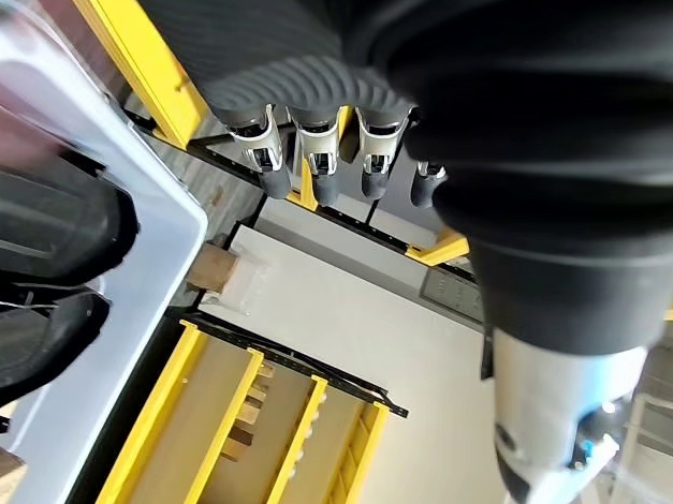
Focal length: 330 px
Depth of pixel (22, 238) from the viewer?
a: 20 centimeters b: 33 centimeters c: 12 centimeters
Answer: b: 33 centimeters
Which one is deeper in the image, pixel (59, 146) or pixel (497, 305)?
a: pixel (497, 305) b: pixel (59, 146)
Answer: b: pixel (59, 146)
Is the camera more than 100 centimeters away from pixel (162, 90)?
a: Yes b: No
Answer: b: No
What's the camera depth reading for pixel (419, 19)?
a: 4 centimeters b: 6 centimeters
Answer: b: 6 centimeters
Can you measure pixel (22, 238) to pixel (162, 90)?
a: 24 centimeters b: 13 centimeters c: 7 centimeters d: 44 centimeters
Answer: d: 44 centimeters
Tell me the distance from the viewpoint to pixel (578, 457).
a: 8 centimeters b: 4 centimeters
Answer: a: 8 centimeters
